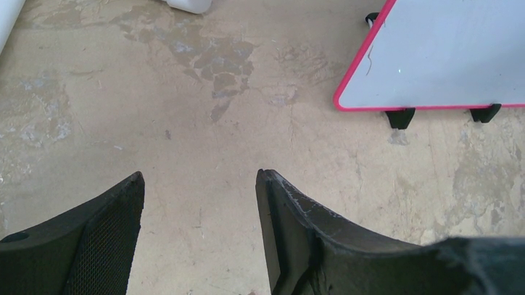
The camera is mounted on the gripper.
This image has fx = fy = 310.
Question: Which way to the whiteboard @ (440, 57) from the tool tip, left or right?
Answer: right

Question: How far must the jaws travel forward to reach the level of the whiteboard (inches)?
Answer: 7.7

